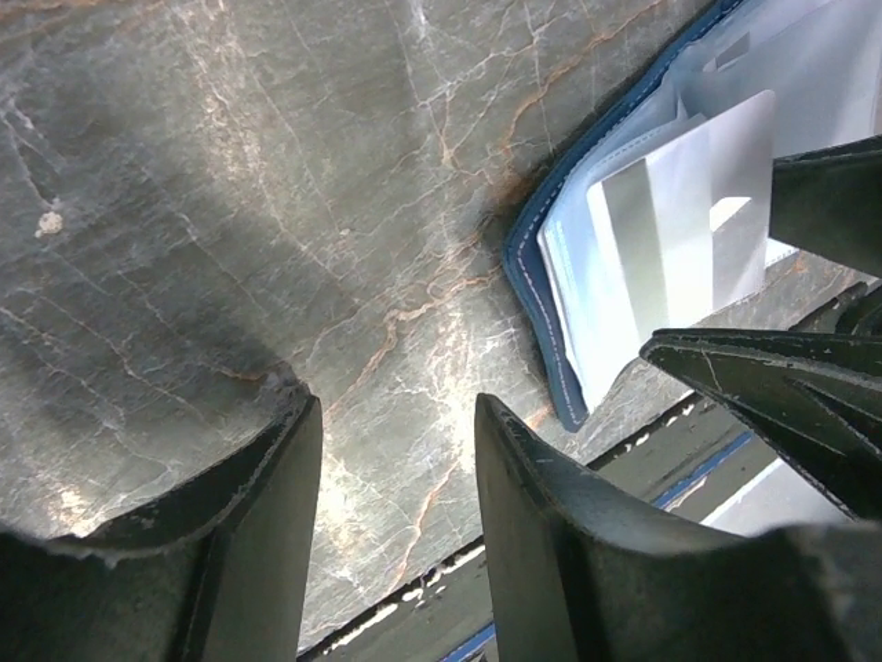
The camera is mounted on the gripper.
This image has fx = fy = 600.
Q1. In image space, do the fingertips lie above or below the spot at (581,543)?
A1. In the photo, the fingertips are above the spot at (581,543).

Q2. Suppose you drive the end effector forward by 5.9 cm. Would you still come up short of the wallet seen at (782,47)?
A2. yes

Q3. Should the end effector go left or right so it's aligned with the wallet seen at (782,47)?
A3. Going by the photo, right.

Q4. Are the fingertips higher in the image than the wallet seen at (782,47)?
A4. No.

